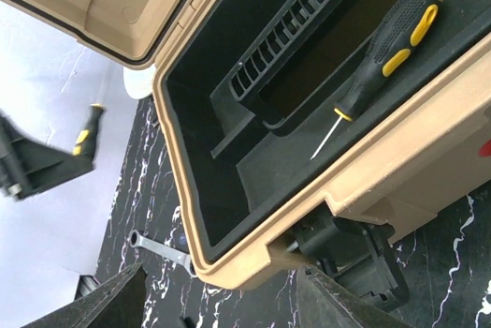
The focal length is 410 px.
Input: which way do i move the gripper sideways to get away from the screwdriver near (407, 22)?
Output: Left
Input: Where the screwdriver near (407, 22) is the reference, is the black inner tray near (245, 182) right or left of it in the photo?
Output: Left
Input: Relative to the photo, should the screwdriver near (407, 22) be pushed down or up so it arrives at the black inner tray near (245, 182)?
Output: Down
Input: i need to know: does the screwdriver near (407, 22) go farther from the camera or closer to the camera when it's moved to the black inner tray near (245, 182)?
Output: Farther
